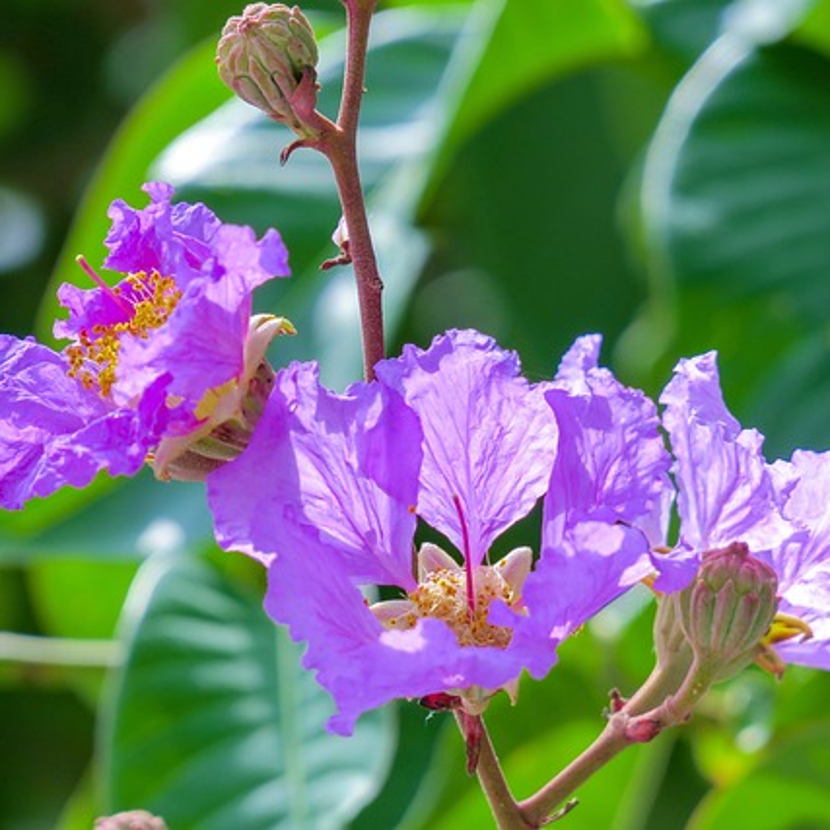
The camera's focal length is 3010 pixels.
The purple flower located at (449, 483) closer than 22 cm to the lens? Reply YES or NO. NO
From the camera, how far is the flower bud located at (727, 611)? 38.9 cm
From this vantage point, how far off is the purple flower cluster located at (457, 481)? 41.1 cm
